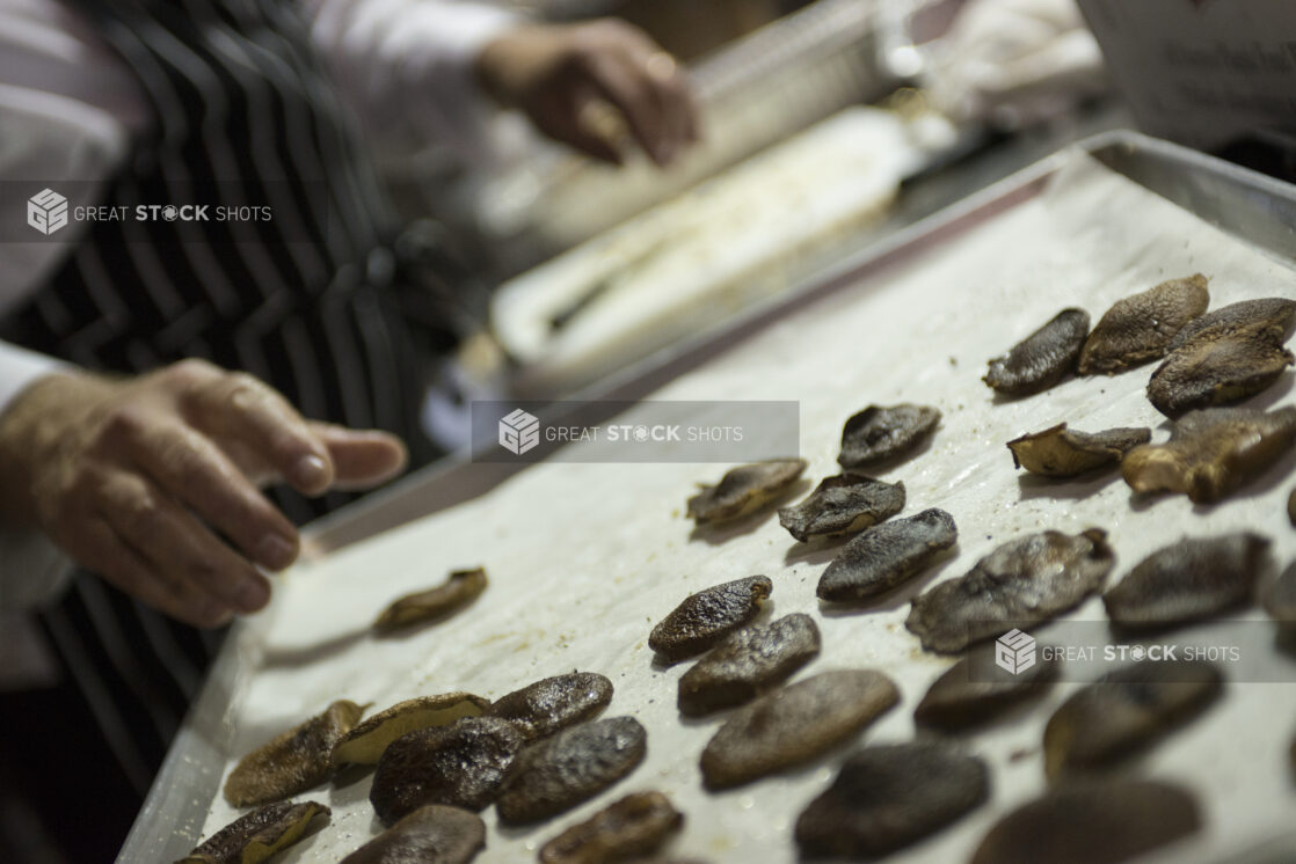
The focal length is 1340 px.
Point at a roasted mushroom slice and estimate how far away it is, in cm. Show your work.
Location: (1011, 588)
Edge pixels: (912, 632), (1109, 547)
Size in the image = √((1109 - 912)² + (632 - 547)²) = 215 px
Physical size ≈ 8.0 cm
Depth = focal length · physical size / size in the image = 1340 · 8.0 / 215 = 49.9 cm
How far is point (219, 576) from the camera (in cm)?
68.6
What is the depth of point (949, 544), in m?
0.536
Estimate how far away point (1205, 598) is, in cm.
46.0
